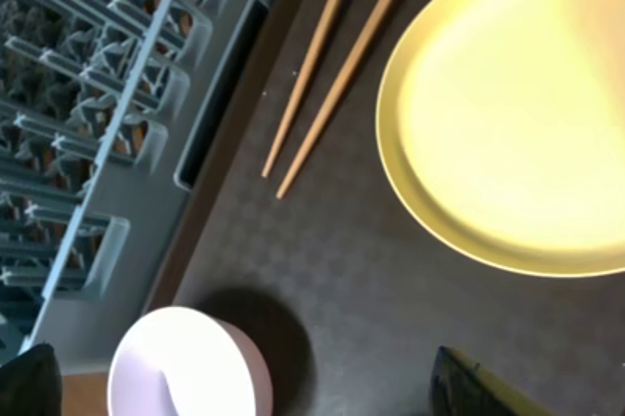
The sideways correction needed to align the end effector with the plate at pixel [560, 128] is 0.175 m to the right.
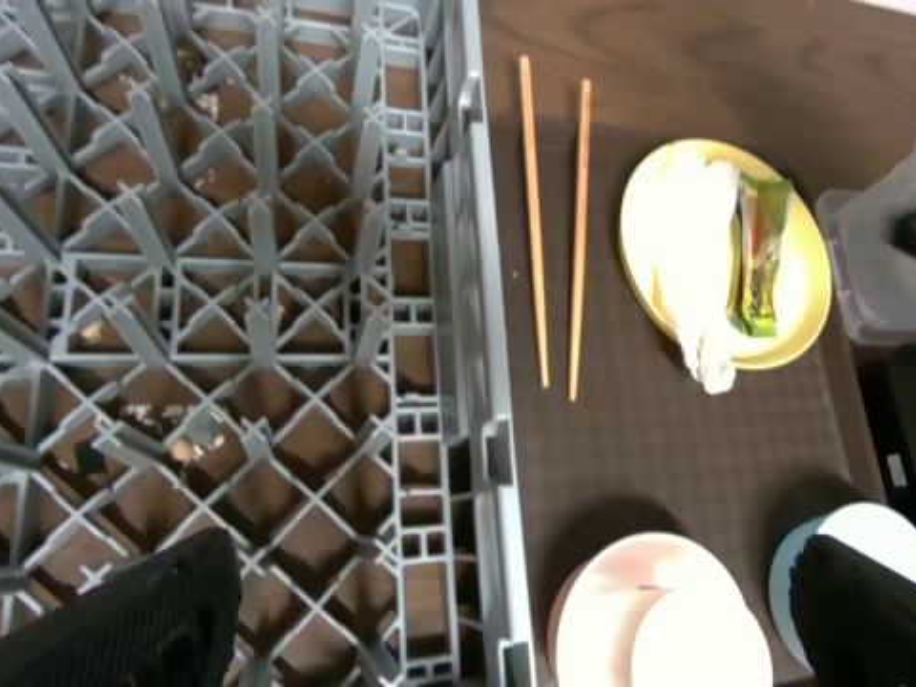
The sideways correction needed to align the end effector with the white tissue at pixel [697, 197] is 0.137 m to the right.
